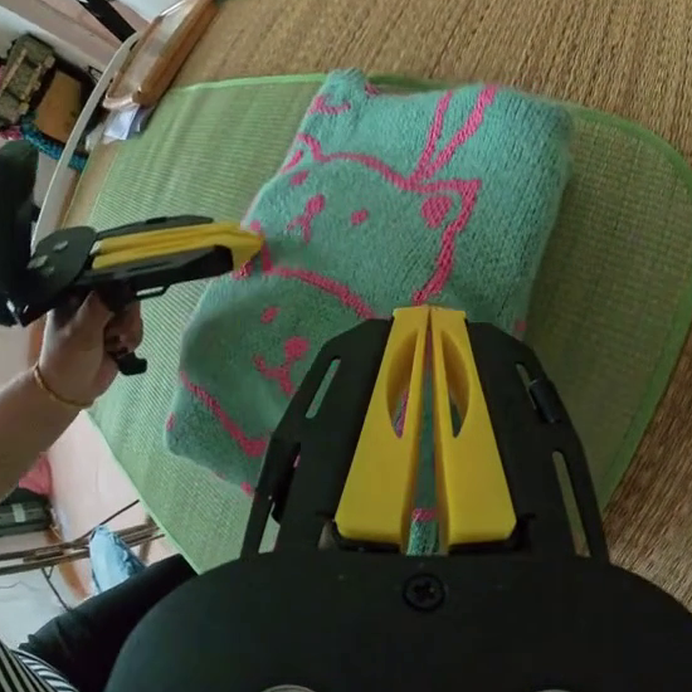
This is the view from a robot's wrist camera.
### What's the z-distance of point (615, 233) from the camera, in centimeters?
22.0 centimeters.

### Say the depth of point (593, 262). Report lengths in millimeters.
230 millimeters.

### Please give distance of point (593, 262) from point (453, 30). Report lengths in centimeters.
32.9 centimeters.

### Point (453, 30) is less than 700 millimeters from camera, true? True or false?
True.

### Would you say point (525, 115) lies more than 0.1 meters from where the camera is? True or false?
True.

